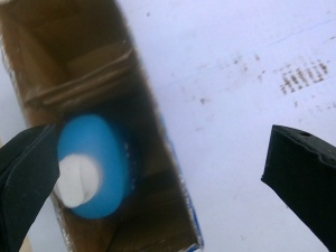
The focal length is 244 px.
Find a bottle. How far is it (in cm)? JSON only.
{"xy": [102, 156], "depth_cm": 17.9}
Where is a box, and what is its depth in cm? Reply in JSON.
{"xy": [68, 45], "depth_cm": 32.2}
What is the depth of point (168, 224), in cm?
25.0
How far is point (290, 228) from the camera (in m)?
0.329
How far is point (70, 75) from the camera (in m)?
0.362
